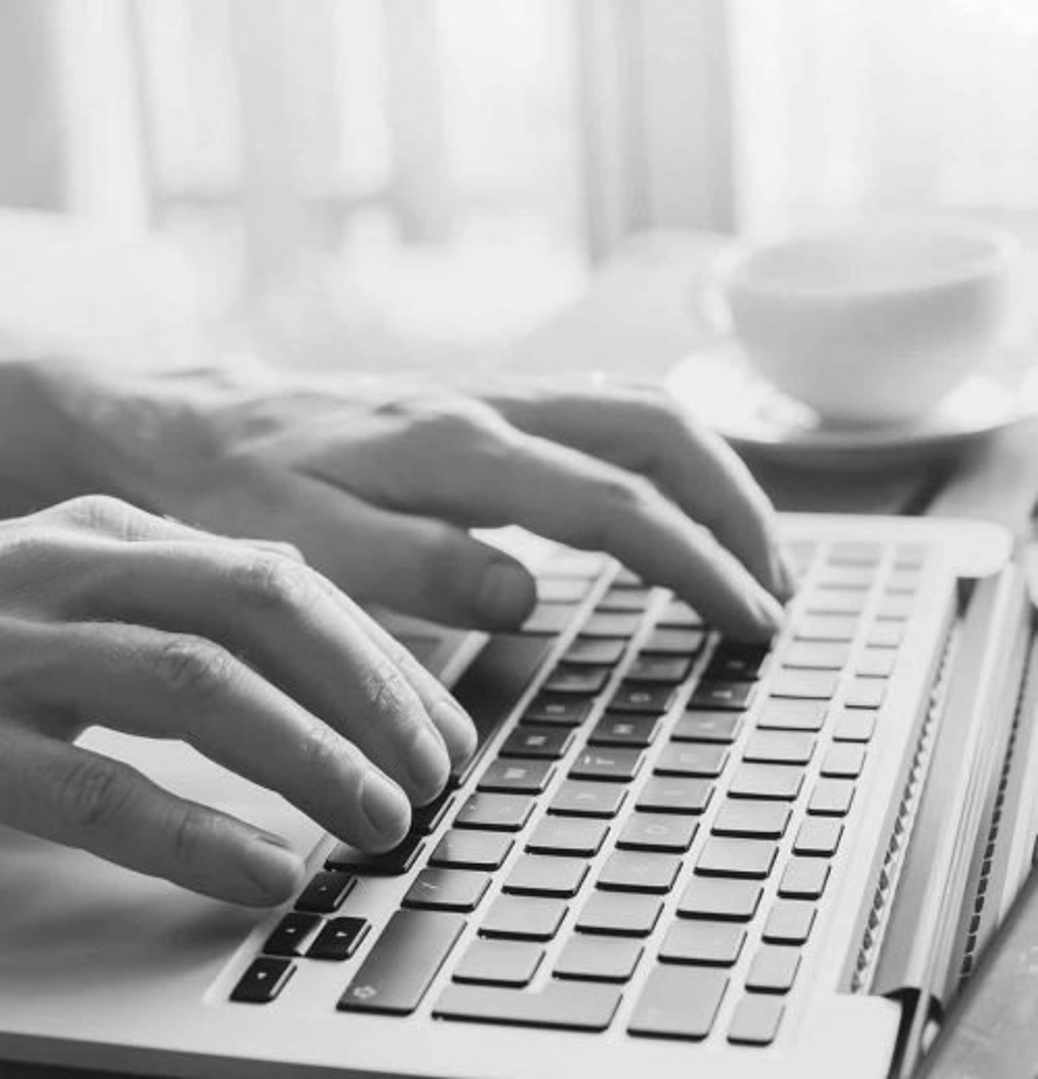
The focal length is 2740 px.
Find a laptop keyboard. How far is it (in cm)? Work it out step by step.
Location: (638, 797)
Edge pixels: (233, 997), (924, 555)
Apparent span = sqrt((924 - 233)^2 + (997 - 555)^2) = 820 px
Physical span: about 18.8 cm
Distance from the camera = focal length * physical span / apparent span = 2740 * 18.8 / 820 = 62.8 cm
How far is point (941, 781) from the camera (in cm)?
64.6
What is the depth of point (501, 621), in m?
0.740
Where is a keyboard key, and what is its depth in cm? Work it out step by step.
Location: (532, 1005)
Edge pixels: (436, 1005), (617, 1005)
Apparent span = 617 - 436 = 181 px
Physical span: about 3.7 cm
Distance from the camera = focal length * physical span / apparent span = 2740 * 3.7 / 181 = 56.0 cm
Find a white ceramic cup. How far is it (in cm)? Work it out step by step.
Location: (872, 314)
Edge pixels: (738, 335), (1005, 293)
Apparent span = sqrt((1005 - 738)^2 + (335 - 293)^2) = 270 px
Physical span: about 8.9 cm
Distance from the camera = focal length * physical span / apparent span = 2740 * 8.9 / 270 = 90.3 cm
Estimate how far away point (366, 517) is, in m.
0.765
